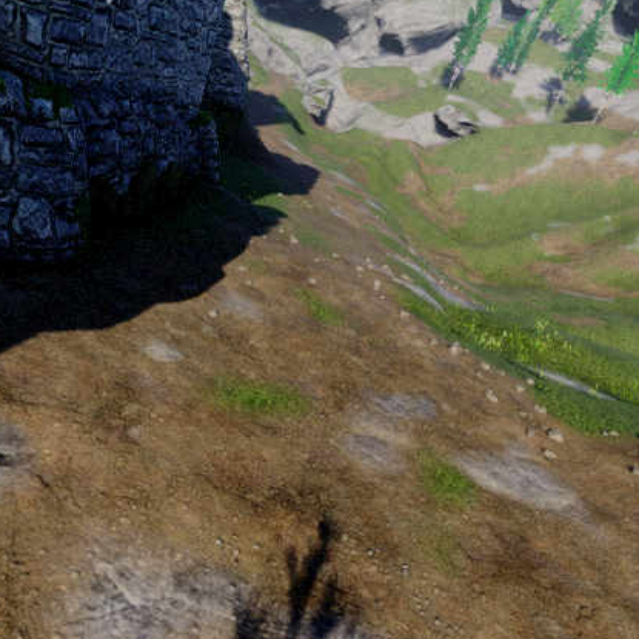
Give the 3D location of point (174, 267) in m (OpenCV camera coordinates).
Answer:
(-3.11, -1.10, 10.56)

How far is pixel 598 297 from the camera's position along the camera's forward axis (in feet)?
161

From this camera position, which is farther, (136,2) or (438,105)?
(438,105)

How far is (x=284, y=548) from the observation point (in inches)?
216

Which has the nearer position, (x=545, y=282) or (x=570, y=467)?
(x=570, y=467)

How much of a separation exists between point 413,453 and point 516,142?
74858 mm

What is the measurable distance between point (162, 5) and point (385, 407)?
35.4 feet

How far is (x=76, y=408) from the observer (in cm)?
601

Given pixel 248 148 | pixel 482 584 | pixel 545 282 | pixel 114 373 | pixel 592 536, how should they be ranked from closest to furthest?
pixel 482 584 < pixel 114 373 < pixel 592 536 < pixel 248 148 < pixel 545 282

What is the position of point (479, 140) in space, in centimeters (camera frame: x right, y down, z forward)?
(2296, -2554, 7233)

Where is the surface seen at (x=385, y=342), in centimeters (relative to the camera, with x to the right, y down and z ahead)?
(150, 55, 1125)

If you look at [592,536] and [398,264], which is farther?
[398,264]

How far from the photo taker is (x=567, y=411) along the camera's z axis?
11524mm

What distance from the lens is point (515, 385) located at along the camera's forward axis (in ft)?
38.6

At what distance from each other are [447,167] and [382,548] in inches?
2751

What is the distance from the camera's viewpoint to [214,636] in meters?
4.38

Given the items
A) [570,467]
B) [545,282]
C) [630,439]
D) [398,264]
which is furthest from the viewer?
[545,282]

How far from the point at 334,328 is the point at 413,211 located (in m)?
50.3

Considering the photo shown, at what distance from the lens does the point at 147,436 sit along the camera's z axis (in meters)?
6.09

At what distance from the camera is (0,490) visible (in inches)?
185

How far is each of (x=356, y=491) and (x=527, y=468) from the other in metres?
3.75

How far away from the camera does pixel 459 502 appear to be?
727cm

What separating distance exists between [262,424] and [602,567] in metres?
5.20
